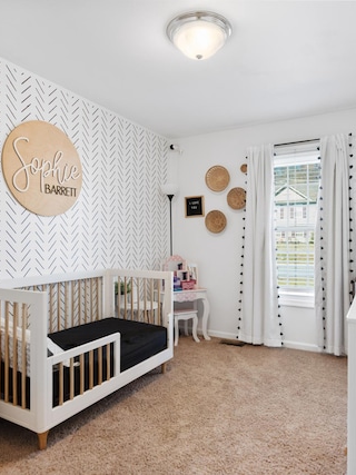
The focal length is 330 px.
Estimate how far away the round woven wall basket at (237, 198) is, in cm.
367.6
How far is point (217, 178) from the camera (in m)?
3.79
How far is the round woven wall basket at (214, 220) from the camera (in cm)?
380.5
